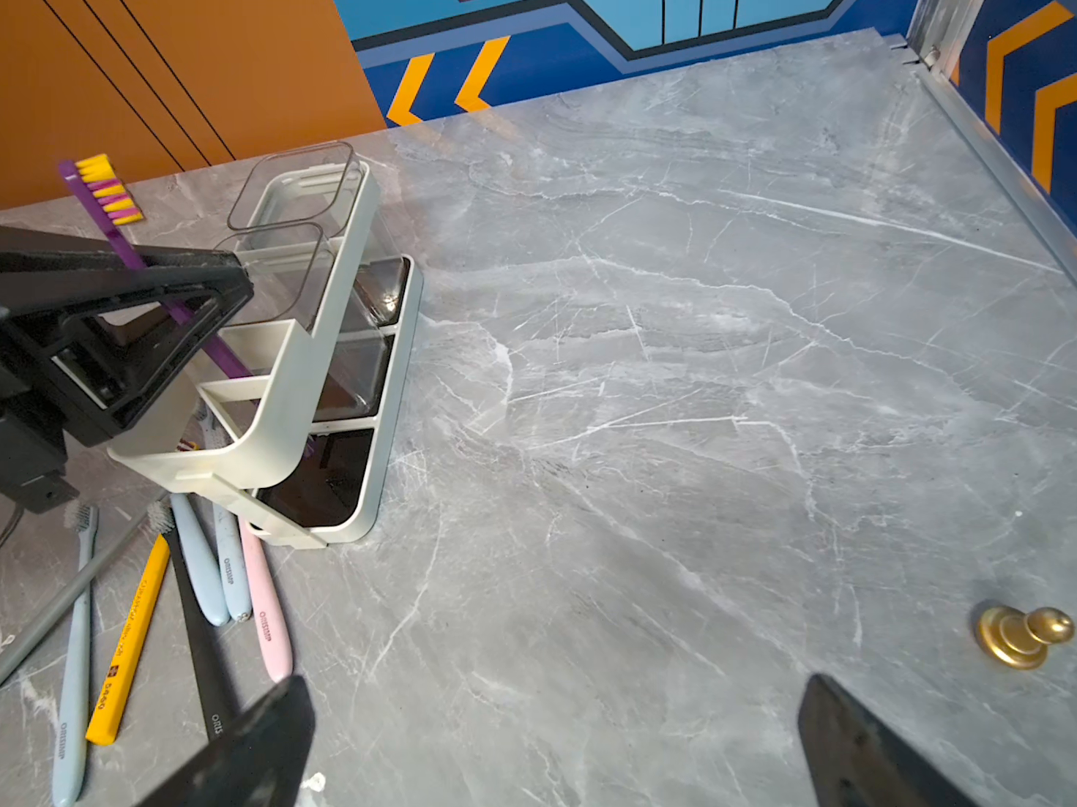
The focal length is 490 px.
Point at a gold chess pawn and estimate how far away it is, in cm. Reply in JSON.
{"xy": [1023, 636], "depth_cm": 21.7}
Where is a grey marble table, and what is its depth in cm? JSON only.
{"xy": [703, 373], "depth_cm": 33.0}
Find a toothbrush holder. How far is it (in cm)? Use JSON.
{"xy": [293, 388], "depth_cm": 25.0}
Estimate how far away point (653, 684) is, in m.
0.25
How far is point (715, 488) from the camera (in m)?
0.29
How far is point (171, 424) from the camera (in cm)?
26.3
